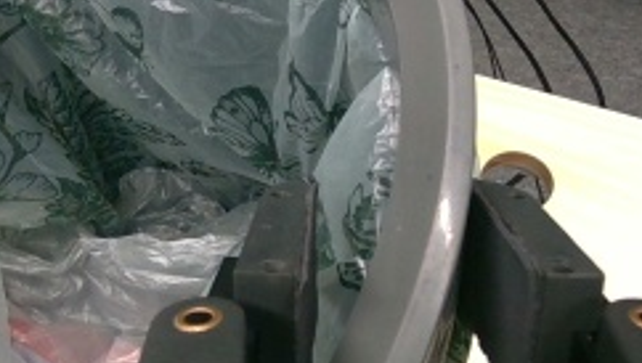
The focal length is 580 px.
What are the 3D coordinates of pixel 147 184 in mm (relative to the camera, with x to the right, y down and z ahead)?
(-89, 1, 300)

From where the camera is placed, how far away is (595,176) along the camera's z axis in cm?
39.2

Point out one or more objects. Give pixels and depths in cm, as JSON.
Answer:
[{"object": "bag", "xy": [112, 70], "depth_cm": 23.4}]

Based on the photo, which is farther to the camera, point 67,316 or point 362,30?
point 67,316

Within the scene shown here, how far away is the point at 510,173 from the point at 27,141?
306 millimetres

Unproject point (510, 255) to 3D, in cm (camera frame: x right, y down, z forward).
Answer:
(2.5, 1.0, 7.5)

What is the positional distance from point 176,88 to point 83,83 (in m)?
0.049

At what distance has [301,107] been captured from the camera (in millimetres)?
190

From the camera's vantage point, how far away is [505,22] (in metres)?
1.329

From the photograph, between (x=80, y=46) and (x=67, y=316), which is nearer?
(x=80, y=46)

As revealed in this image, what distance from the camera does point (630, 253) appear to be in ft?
1.180

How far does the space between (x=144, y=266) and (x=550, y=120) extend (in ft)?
1.027

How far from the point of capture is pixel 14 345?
244 millimetres

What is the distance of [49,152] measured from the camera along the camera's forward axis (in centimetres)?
24.5

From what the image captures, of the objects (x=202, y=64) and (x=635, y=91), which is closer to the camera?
(x=202, y=64)

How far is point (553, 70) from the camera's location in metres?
1.245

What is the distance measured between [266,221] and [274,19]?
0.109 metres

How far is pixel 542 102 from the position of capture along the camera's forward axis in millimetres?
431
